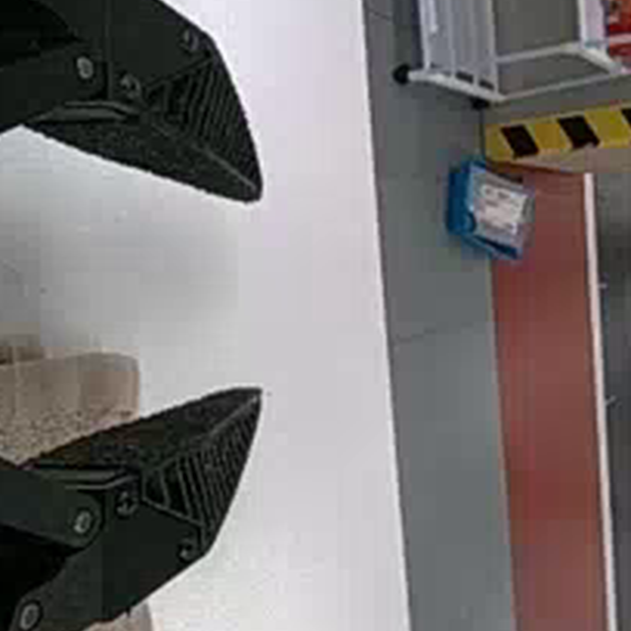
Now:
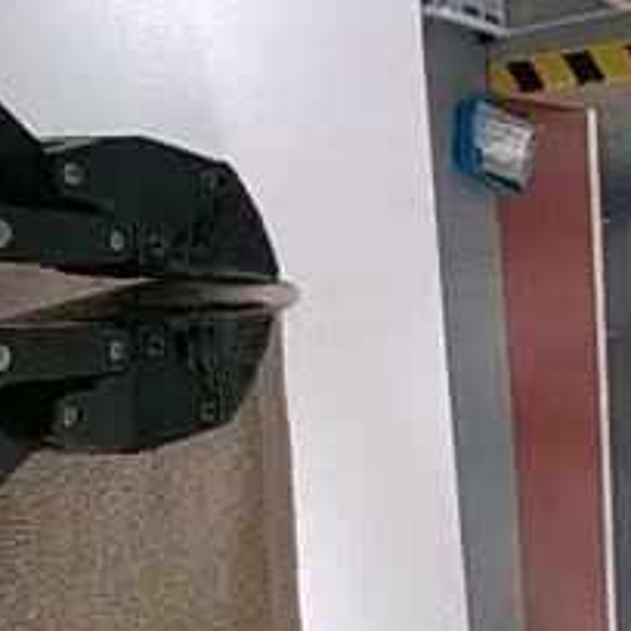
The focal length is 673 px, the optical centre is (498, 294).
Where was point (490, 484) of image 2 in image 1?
[484, 565]
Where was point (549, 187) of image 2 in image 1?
[545, 251]
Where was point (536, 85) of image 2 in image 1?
[531, 149]
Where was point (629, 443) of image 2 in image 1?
out of view
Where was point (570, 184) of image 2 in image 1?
[567, 247]
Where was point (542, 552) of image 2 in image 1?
out of view
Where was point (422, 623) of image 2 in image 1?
out of view
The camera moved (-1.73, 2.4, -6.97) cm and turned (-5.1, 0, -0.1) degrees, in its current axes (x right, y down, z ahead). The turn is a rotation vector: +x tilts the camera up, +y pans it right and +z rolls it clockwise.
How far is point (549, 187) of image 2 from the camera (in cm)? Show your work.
Same point in image 1: (545, 251)
Lens distortion: small
Without the rotation = (545, 251) rotated by (5.1, 0, 0.1) degrees = (546, 190)
Disparity in x = 546 - 549 = -3 px, too small to triangulate
Depth by eye ~ 249.8 cm
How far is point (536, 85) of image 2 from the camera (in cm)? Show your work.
Same point in image 1: (531, 149)
Lens distortion: small
Without the rotation = (531, 149) rotated by (5.1, 0, 0.1) degrees = (532, 85)
Disparity in x = 532 - 536 = -4 px, too small to triangulate
Depth by eye ~ 203.5 cm
